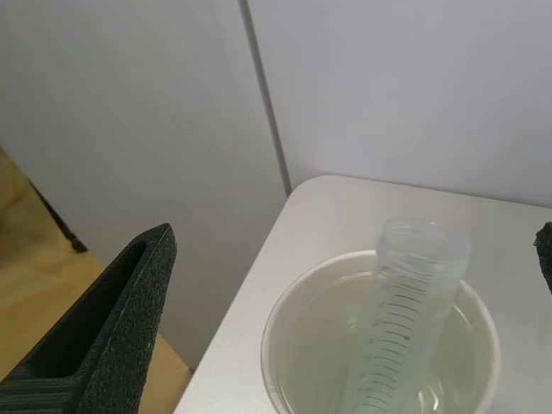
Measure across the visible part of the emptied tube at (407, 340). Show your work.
Real size ≈ 2.9 cm
Edges: (361, 330), (434, 347)
Apparent size = √((434 - 361)² + (347 - 330)²) = 75 px
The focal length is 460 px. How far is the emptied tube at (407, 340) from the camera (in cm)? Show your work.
Depth = focal length × real size / apparent size = 460 × 2.9 / 75 = 17.8 cm
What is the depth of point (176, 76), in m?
0.35
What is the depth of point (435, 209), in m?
0.32
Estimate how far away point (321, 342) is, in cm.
19.0
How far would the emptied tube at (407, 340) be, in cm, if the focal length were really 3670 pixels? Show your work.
Depth = focal length × real size / apparent size = 3670 × 2.9 / 75 = 141.9 cm
